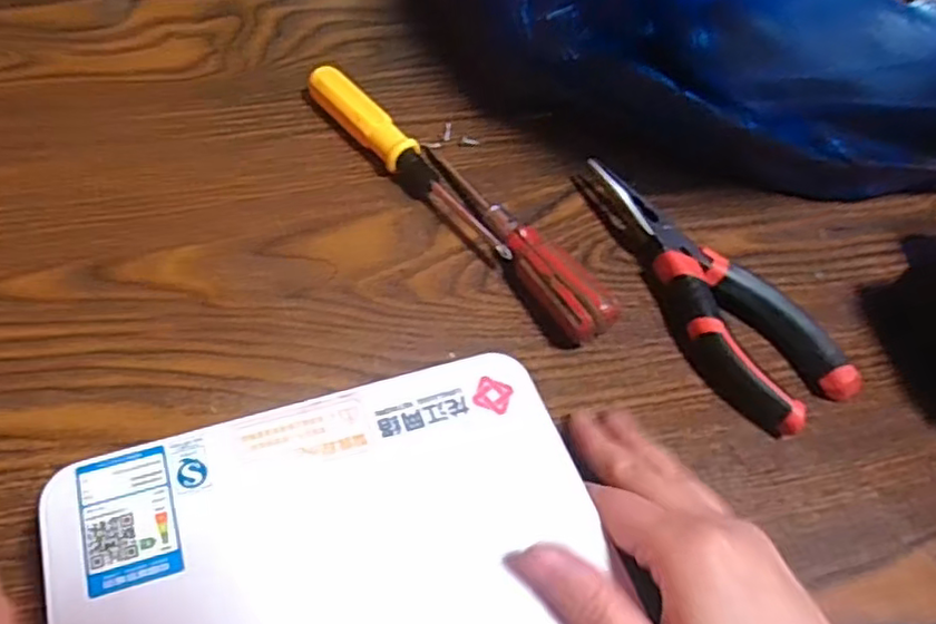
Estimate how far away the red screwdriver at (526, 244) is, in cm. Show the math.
Opposite edges: (426, 147), (593, 338)
Real span parallel to the image plane ~ 12.4 cm
Span in the image = sqrt((593 - 426)**2 + (338 - 147)**2) = 254 px
Focal length ~ 700 px
Distance = focal length * real span / span in the image = 700 * 12.4 / 254 = 34.2 cm
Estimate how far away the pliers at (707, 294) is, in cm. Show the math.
Opposite edges: (587, 160), (829, 400)
Real span parallel to the image plane ~ 16.4 cm
Span in the image = sqrt((829 - 587)**2 + (400 - 160)**2) = 341 px
Distance = focal length * real span / span in the image = 700 * 16.4 / 341 = 33.7 cm
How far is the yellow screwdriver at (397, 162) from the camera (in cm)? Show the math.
Opposite edges: (312, 71), (511, 259)
Real span parallel to the image plane ~ 14.3 cm
Span in the image = sqrt((511 - 312)**2 + (259 - 71)**2) = 274 px
Distance = focal length * real span / span in the image = 700 * 14.3 / 274 = 36.5 cm
